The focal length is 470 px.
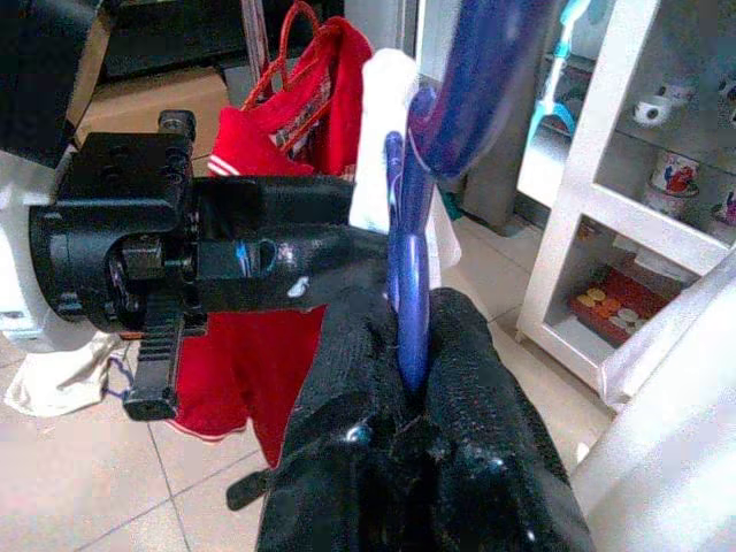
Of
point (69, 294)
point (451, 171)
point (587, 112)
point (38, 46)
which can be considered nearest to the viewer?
point (451, 171)

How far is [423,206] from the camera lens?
0.071 m

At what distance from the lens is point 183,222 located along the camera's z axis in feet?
0.428

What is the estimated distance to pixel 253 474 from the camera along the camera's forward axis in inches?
34.64

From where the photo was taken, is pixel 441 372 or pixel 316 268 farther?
pixel 316 268

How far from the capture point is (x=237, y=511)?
2.840 ft

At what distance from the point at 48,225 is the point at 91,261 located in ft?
0.045

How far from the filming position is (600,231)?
869mm

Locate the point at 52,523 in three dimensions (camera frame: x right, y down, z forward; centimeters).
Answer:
(-60.0, 48.5, 86.9)

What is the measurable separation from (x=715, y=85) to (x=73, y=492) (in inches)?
56.60

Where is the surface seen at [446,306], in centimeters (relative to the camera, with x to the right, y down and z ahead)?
(1.5, 0.7, 8.3)

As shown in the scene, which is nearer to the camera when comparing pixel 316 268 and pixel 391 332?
pixel 391 332

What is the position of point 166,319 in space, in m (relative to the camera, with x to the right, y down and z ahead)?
(-0.058, 0.014, 0.132)

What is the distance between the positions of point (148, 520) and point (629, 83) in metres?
1.140

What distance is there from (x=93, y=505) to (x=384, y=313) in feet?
3.517

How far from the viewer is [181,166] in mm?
135

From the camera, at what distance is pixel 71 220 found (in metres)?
0.120

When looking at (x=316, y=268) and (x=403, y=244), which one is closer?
(x=403, y=244)

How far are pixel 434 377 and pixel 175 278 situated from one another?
9.3cm

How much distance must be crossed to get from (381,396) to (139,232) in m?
0.092

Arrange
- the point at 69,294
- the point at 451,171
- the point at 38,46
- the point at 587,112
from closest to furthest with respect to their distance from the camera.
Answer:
1. the point at 451,171
2. the point at 38,46
3. the point at 69,294
4. the point at 587,112

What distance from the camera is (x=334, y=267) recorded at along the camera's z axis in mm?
138

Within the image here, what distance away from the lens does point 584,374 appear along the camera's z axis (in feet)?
3.069
